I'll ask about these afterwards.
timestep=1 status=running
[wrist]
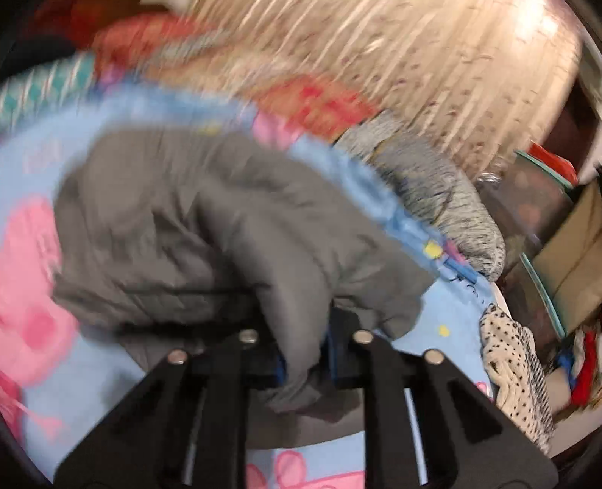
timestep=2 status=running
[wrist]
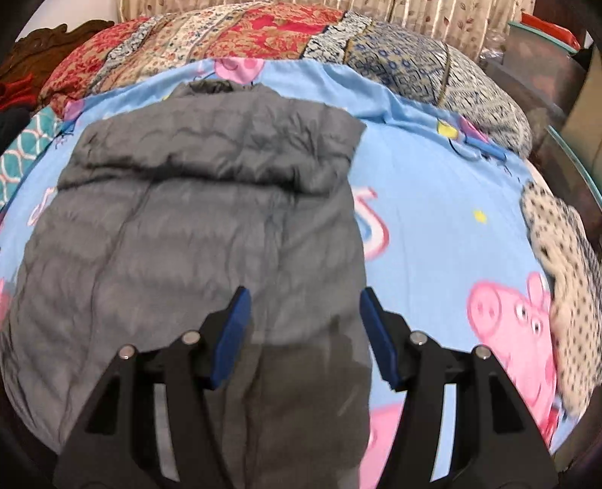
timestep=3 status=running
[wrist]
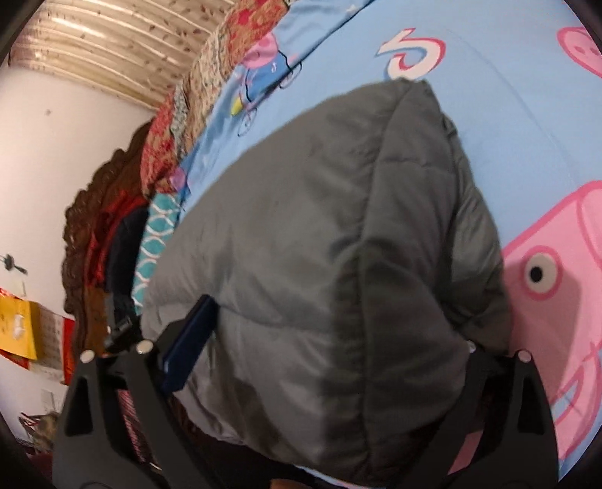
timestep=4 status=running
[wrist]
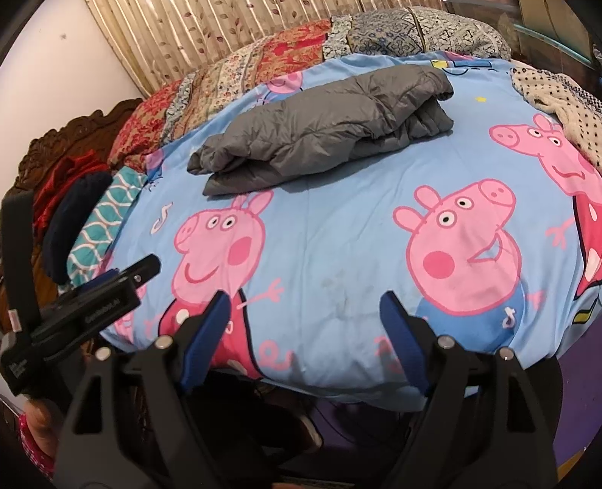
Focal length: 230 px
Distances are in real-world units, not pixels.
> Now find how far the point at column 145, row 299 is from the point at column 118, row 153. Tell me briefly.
roughly 31.8 in
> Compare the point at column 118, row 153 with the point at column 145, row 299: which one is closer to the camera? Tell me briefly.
The point at column 145, row 299 is nearer.
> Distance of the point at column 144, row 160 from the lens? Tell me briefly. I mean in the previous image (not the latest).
I'd estimate 33.5 in.
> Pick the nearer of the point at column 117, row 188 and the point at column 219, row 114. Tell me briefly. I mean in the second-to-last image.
Closer: the point at column 219, row 114
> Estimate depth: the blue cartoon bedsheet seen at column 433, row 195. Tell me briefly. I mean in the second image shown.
11.2 in or so.
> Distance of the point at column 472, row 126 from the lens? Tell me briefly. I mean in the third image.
It's about 4.0 in away.
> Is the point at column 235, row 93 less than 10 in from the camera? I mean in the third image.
no
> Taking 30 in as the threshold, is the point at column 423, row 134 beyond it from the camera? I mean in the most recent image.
no
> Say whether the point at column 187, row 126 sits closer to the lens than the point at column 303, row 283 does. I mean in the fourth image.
no
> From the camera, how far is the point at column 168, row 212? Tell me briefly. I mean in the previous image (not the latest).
Roughly 32.7 in from the viewpoint.
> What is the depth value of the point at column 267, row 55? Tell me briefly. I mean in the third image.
The depth is 15.6 in.
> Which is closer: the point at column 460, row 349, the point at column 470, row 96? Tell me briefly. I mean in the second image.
the point at column 460, row 349
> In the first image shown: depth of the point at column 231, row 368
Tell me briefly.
2.6 in.
